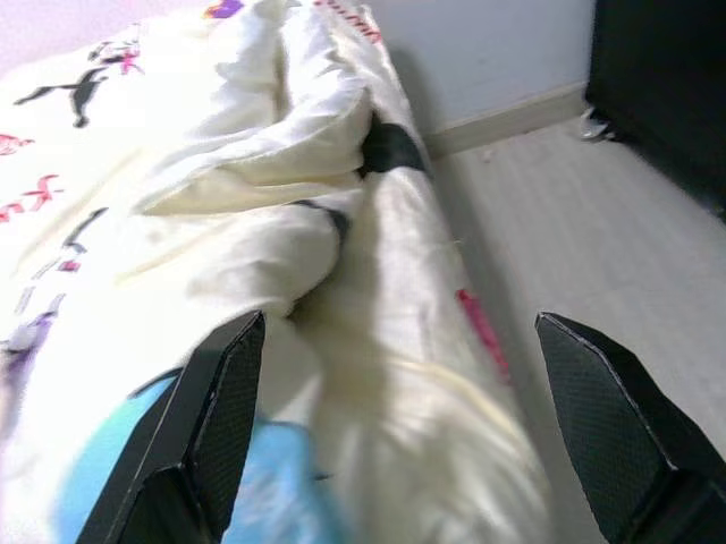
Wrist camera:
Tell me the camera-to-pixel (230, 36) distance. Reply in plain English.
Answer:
Approximately 17.3 inches.
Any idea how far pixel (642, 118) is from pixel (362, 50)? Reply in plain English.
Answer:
23.2 inches or so.
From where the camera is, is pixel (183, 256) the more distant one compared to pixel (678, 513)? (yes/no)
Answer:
Yes.
